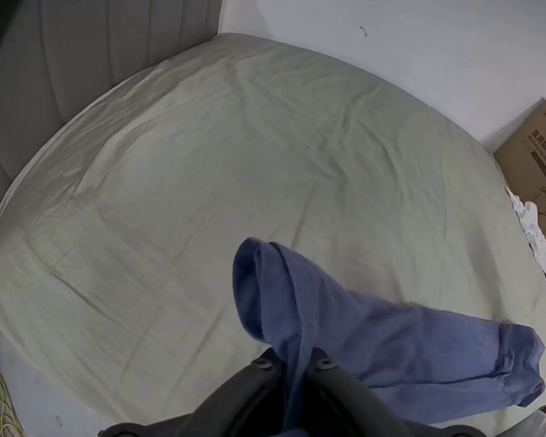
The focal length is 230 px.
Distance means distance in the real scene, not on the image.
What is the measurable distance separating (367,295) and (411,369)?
108 mm

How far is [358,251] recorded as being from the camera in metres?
0.28

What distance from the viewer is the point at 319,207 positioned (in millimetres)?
311

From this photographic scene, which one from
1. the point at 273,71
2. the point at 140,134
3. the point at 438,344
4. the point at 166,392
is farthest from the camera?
the point at 273,71

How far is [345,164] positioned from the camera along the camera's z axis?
37.8cm

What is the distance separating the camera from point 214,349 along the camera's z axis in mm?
190

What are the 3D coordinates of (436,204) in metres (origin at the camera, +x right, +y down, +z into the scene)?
(0.328, -0.038, 0.387)

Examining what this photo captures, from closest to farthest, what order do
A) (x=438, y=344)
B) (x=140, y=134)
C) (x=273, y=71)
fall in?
(x=438, y=344)
(x=140, y=134)
(x=273, y=71)

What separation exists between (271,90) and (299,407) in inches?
22.02

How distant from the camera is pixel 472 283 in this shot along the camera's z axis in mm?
298

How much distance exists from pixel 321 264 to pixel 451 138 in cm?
81.8

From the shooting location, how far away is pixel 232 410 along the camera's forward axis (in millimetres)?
54

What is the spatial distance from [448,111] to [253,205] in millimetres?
1131

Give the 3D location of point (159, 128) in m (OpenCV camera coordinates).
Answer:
(-0.194, -0.157, 0.348)

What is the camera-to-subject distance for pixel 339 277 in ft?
0.84

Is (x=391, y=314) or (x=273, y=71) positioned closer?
(x=391, y=314)

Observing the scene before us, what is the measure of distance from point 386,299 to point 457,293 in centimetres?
16.3

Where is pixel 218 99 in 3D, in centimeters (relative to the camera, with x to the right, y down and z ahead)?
(-11.2, -24.2, 42.4)

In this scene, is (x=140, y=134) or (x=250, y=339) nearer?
(x=250, y=339)

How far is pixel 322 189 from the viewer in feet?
1.09

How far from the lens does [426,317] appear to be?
0.779 feet

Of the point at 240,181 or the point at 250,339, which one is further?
the point at 240,181

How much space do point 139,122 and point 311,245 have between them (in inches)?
14.36
